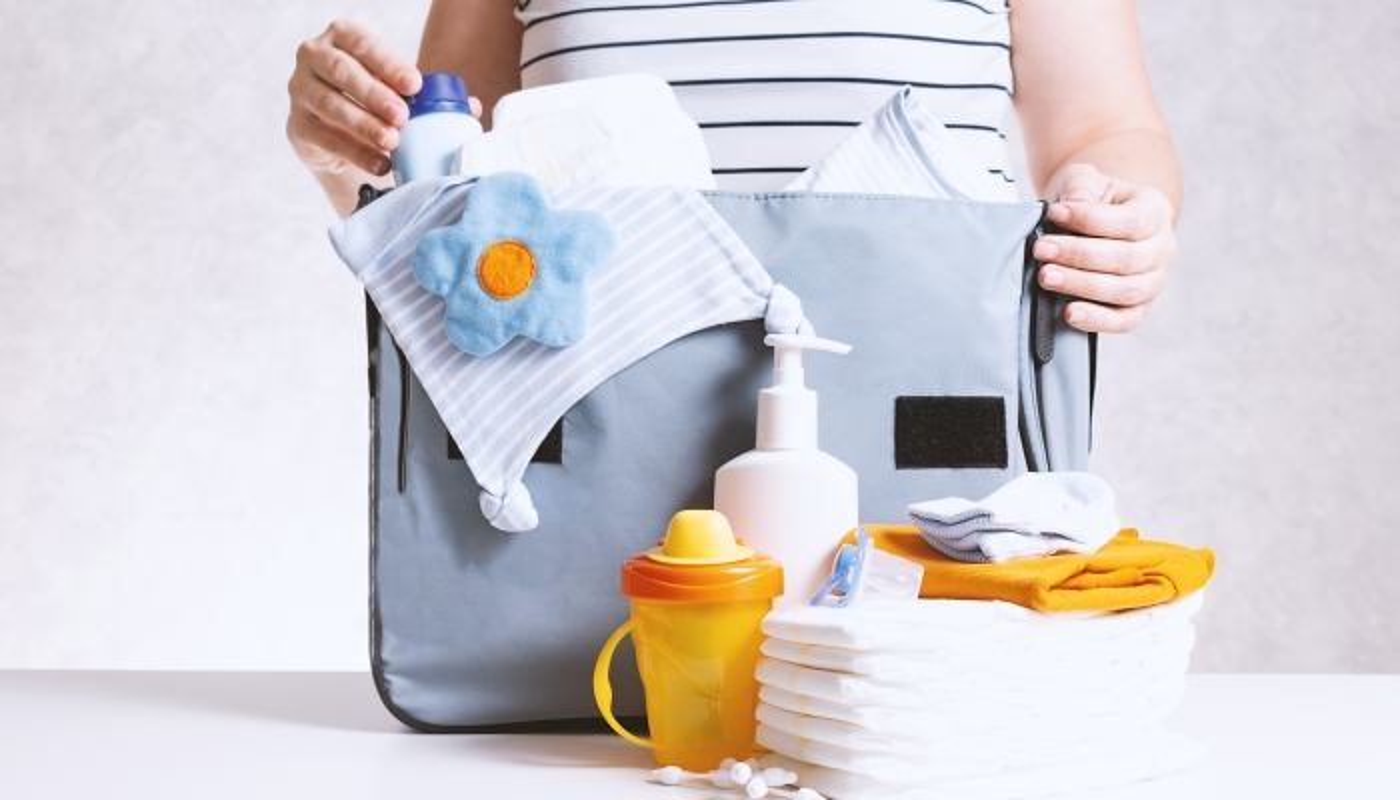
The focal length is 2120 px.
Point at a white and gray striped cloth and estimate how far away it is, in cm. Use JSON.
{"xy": [535, 375], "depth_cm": 111.3}
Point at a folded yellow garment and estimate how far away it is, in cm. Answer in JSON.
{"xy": [1061, 573], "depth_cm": 99.5}
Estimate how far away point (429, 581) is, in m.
1.13
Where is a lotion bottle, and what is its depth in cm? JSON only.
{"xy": [791, 479], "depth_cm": 106.5}
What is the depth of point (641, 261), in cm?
111.3
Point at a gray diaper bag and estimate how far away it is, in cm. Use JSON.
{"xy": [693, 415], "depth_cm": 112.9}
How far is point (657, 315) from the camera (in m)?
1.11
